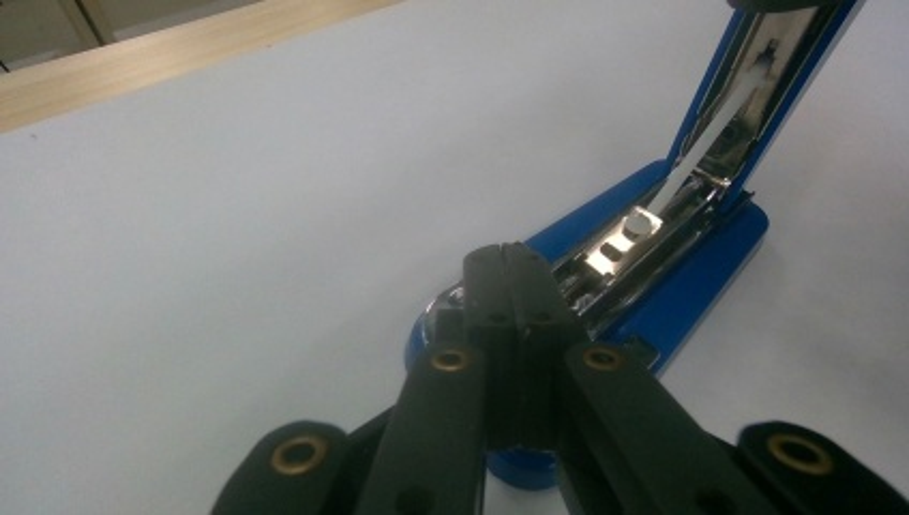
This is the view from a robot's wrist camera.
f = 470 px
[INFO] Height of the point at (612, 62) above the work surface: 0.0 inches
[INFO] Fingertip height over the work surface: 1.3 inches
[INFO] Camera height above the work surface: 4.9 inches
